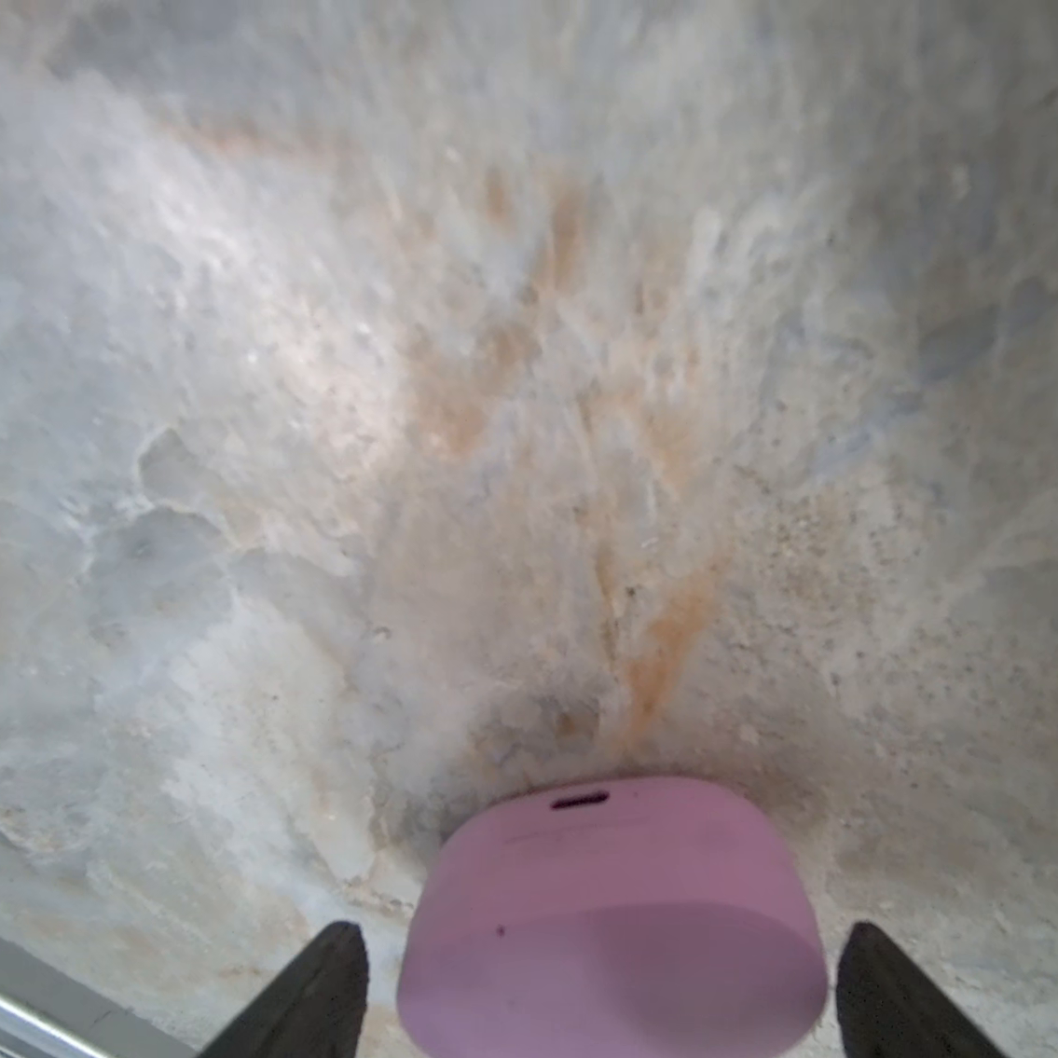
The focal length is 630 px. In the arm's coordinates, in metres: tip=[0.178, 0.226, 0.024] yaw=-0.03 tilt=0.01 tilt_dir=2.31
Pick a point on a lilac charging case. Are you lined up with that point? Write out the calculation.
Lilac charging case: pixel (598, 852)
Where the gripper would land: (595, 951)
Gap right in the image ≈ 0.000 m
Gap up in the image ≈ 0.023 m
Image right, in the arm's axes = (cos(yaw), sin(yaw)) = (cos(-0.03), sin(-0.03)) = (1.000, -0.030)
Image up, in the arm's axes = (-sin(yaw), cos(yaw)) = (0.030, 1.000)
Move = gap right × image right + gap up × image up = 0.000 × (1.000, -0.030) + 0.023 × (0.030, 1.000) = (0.001, 0.023) m
New position = tip + move = (0.178, 0.226) + (0.001, 0.023) = (0.179, 0.249) m
Length of the move = √(0.001² + 0.023²) = 0.023 m
Lined up (within 0.02 m)? 0.023 ≥ 0.02, so no
